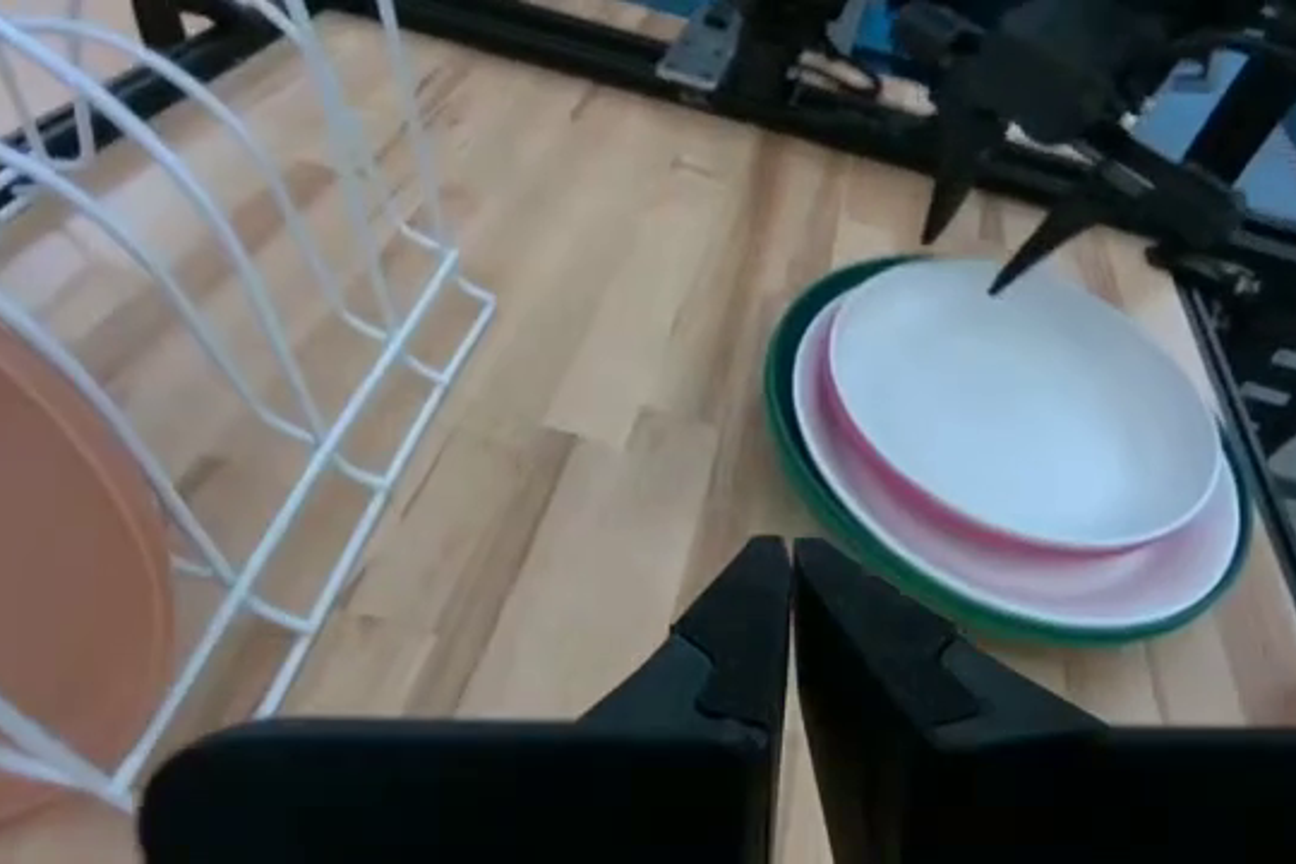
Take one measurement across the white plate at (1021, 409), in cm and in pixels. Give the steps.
Physical span ≈ 19.4 cm
Edges: (840, 313), (1205, 495)
Span in the image = sqrt((1205 - 840)^2 + (495 - 313)^2) = 408 px
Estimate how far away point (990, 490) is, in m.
0.378
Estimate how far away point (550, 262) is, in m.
0.476
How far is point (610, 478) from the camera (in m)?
0.374
